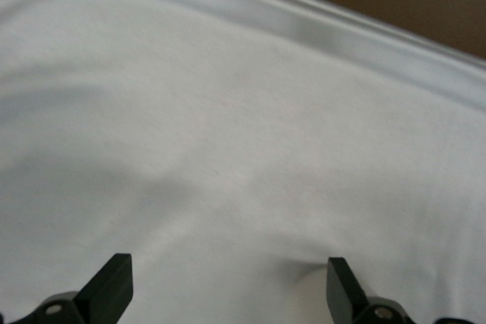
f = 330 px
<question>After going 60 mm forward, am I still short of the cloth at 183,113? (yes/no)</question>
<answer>Yes</answer>
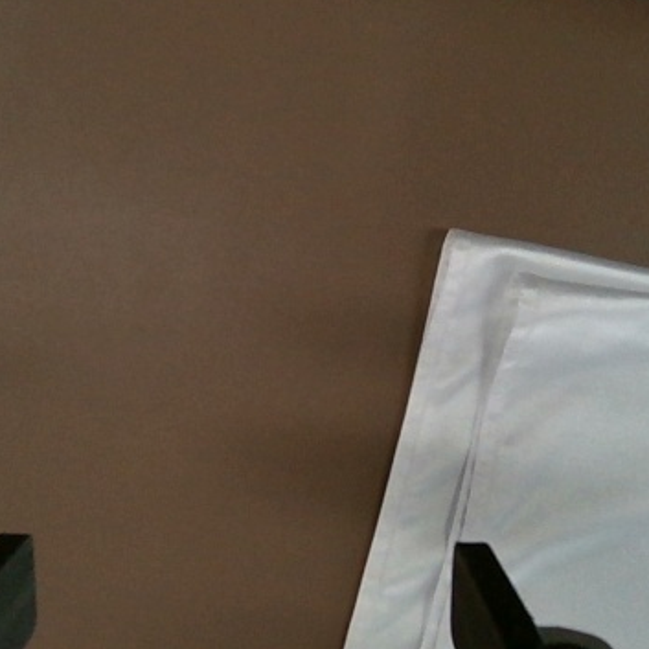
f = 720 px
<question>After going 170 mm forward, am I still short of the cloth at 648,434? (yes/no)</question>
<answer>Yes</answer>
